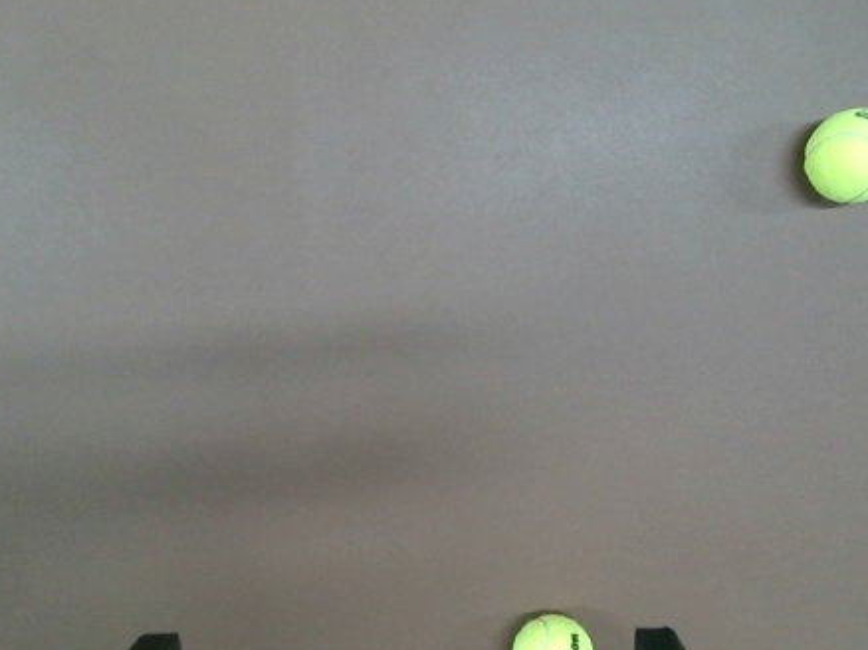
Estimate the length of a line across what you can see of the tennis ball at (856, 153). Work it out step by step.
Actual span ≈ 6.4 cm
Edge pixels: (856, 109), (856, 203)
Apparent span = 203 - 109 = 94 px
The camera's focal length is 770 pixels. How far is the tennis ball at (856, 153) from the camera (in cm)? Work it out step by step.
Depth = focal length · actual span / apparent span = 770 · 6.4 / 94 = 52.4 cm
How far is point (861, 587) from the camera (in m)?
0.65
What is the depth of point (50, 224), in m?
0.61
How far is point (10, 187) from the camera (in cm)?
60.4
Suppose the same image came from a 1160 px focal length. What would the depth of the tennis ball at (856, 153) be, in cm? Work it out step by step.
Depth = focal length · actual span / apparent span = 1160 · 6.4 / 94 = 79.0 cm
